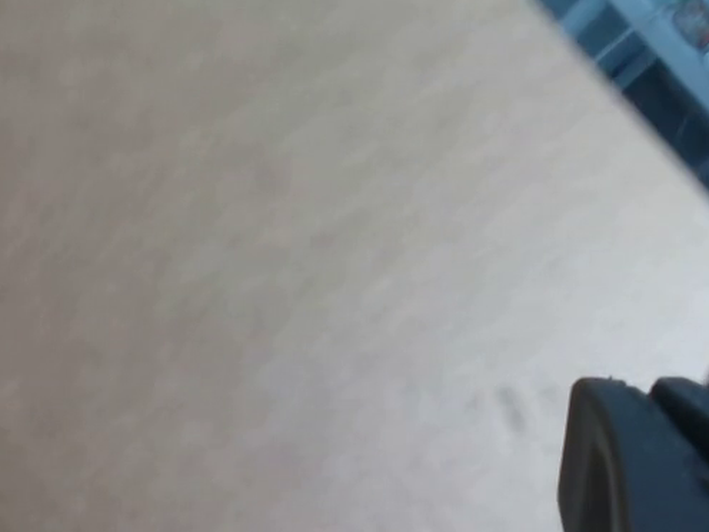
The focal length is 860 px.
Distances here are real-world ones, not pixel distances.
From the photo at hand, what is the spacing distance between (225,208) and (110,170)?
25mm

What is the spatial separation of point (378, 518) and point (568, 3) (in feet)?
4.80

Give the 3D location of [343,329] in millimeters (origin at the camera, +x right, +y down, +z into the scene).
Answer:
(-2, 13, 179)

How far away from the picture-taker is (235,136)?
18.9 cm

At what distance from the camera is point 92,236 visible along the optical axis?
0.501 ft

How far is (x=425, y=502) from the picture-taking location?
0.553 feet

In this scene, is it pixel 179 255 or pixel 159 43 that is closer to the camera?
pixel 179 255

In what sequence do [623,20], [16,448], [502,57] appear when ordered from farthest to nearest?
[623,20], [502,57], [16,448]

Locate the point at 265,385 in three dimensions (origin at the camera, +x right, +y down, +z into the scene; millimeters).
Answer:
(-16, 22, 159)

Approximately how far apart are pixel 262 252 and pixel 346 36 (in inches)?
3.35

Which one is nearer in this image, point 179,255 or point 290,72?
point 179,255

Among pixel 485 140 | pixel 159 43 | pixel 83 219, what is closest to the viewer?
pixel 83 219

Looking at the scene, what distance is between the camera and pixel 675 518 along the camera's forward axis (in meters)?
0.08

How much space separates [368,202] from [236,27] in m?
0.05

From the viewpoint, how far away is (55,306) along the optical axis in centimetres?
14.1

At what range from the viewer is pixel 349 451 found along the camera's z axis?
0.16 metres

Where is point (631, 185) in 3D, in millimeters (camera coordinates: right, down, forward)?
(86, -25, 278)

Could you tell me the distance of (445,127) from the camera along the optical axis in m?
0.24

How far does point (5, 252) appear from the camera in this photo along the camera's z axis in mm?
141

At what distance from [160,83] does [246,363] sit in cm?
6.6

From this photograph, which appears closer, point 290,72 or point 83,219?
point 83,219

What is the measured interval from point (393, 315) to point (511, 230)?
0.06m

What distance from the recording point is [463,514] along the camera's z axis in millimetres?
173
